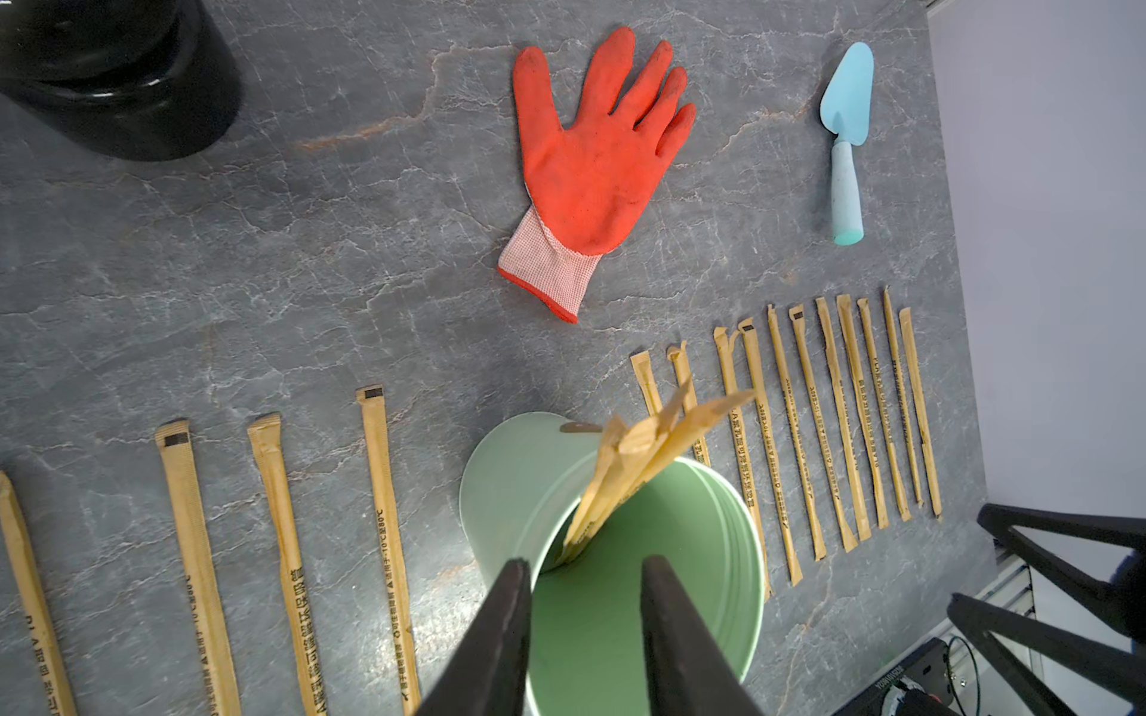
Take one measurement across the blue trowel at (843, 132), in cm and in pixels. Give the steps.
Real size ≈ 19.3 cm
Opposite edges: (837, 243), (849, 47)
Apparent size = sqrt((849 - 837)^2 + (243 - 47)^2) = 196 px
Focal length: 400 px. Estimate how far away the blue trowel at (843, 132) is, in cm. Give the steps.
Depth = focal length * real size / apparent size = 400 * 19.3 / 196 = 39.4 cm
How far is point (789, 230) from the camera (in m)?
0.40
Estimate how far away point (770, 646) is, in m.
0.37
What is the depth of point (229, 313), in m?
0.23
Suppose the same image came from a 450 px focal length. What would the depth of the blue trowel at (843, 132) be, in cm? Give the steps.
Depth = focal length * real size / apparent size = 450 * 19.3 / 196 = 44.3 cm
